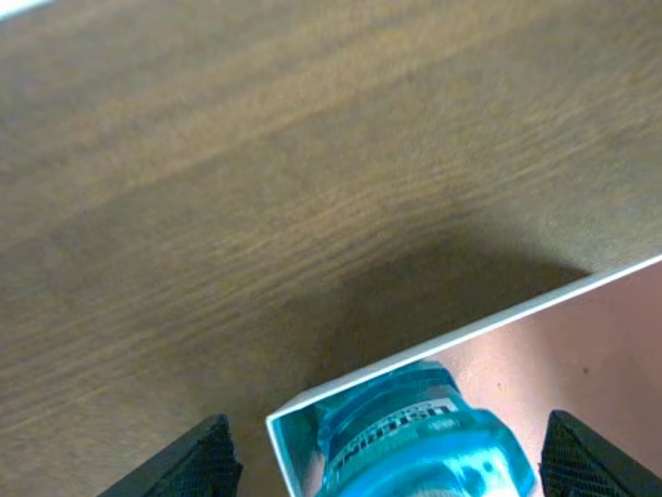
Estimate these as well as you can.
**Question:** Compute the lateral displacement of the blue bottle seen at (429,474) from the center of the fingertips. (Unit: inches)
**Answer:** right by 0.4

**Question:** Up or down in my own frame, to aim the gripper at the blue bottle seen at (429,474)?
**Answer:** down

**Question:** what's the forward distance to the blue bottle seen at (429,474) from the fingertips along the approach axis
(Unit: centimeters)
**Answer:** 2.4

